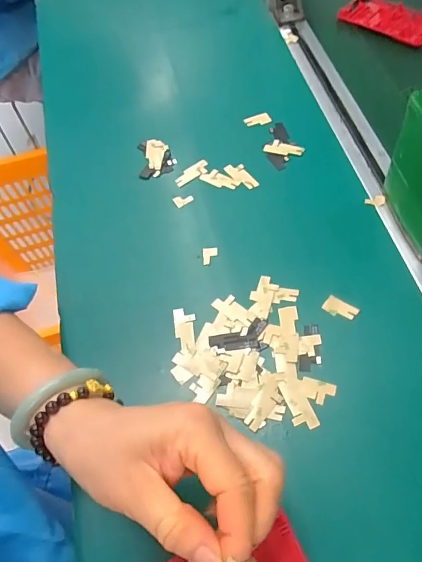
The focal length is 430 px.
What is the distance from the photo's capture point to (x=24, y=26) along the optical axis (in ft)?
3.207

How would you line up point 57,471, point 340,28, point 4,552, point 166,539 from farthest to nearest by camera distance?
point 340,28
point 57,471
point 4,552
point 166,539

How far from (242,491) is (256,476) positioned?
15 mm

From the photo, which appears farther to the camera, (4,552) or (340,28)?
(340,28)

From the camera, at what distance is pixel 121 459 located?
0.664 feet

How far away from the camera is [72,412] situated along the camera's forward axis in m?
0.239

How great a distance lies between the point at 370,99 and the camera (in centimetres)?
54.7

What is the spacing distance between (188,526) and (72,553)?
0.530 feet

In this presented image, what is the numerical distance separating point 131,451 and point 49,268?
44.72 inches

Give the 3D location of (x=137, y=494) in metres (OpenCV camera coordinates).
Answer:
(-0.032, 0.098, 0.194)

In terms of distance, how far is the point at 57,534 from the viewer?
0.293 metres

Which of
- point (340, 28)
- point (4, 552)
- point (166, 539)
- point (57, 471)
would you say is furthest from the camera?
point (340, 28)

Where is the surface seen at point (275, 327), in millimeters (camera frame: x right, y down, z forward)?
(54, 40, 349)

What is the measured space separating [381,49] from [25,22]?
0.776 metres

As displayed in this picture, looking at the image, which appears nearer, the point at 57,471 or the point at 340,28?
the point at 57,471

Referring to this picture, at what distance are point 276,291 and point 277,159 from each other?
6.23 inches

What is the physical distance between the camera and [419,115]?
12.16 inches

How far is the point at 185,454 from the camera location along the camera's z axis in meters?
0.195

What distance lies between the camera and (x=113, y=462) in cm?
20.3

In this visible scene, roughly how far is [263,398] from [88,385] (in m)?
0.134

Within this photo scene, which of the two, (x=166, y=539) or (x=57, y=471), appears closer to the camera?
(x=166, y=539)

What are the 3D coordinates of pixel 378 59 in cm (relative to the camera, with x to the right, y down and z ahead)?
(21.2, -27.5, 53.7)

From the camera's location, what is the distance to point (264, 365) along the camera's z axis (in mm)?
336
